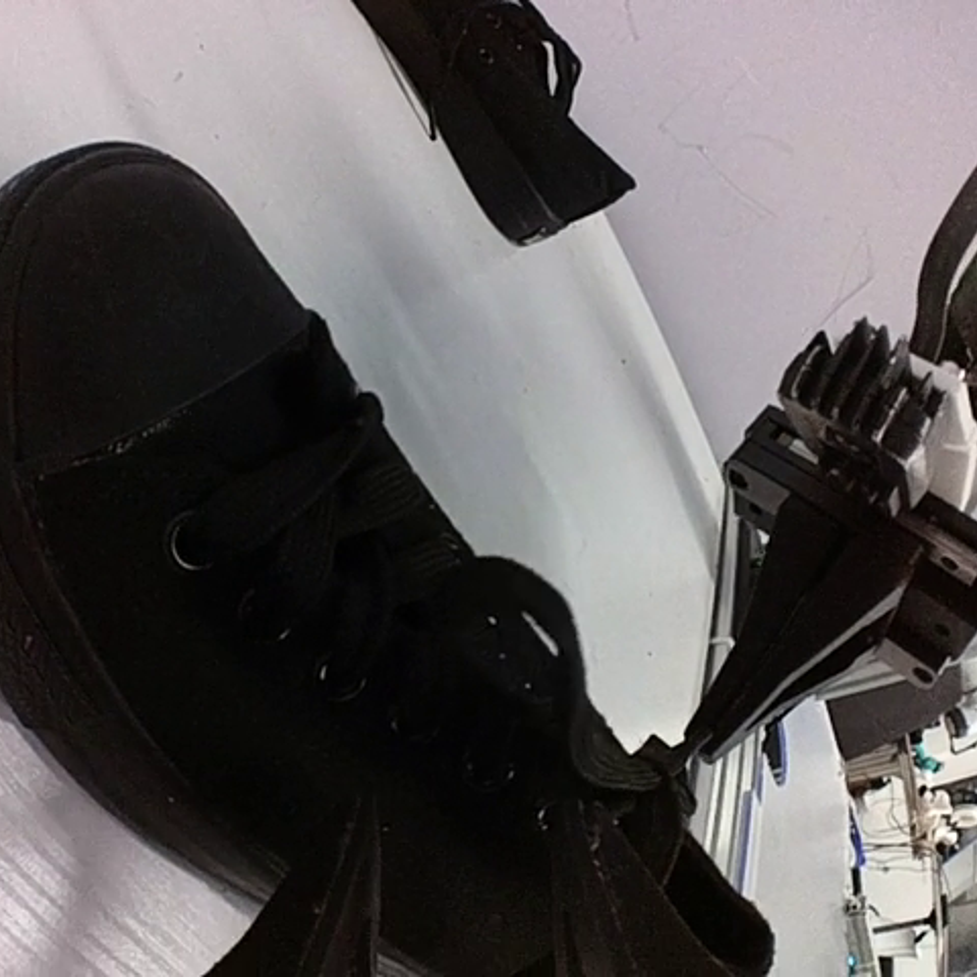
The lateral offset of the shoe located at (x=222, y=599) from the gripper fingertips is 38 mm left.
The camera is separated from the shoe located at (x=222, y=599) by 97 mm.
